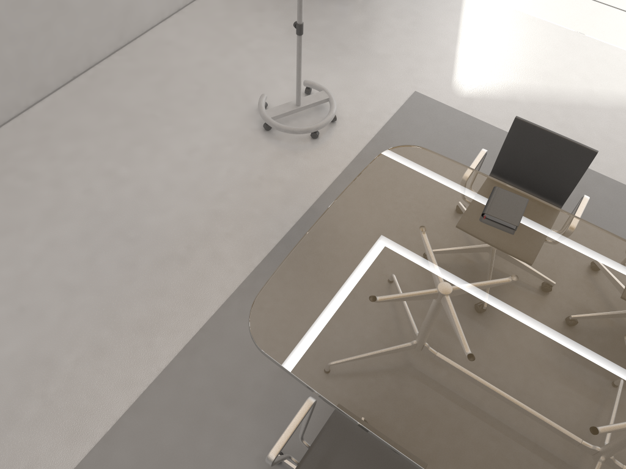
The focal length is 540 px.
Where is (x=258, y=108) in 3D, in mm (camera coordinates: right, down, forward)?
(-371, -867, 3722)

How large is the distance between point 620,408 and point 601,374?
130mm

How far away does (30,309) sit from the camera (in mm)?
2880

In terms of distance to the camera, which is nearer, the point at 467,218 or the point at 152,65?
the point at 467,218

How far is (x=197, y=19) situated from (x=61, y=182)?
192cm

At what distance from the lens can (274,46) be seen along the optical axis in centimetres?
431

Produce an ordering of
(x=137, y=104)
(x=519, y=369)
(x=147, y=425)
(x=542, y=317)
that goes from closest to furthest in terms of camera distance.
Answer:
(x=519, y=369)
(x=542, y=317)
(x=147, y=425)
(x=137, y=104)

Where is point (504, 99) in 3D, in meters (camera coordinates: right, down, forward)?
(1.42, -1.00, 4.02)

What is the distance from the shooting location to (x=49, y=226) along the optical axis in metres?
3.20

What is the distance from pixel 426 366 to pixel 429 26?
343cm

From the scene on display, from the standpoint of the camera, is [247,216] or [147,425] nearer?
[147,425]

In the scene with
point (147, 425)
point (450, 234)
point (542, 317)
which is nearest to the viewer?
point (542, 317)

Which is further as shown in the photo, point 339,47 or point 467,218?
point 339,47

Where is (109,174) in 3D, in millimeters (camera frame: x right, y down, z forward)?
(-1301, -384, 3459)

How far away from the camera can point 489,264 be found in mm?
2282

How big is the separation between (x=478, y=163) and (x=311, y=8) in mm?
2609

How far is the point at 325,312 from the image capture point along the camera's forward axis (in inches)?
83.6

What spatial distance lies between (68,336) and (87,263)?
45cm

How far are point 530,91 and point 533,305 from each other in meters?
2.47

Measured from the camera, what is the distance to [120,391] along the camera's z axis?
264 cm

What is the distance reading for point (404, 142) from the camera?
3715 mm

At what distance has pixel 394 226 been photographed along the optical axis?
93.7 inches

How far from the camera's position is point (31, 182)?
3397 mm
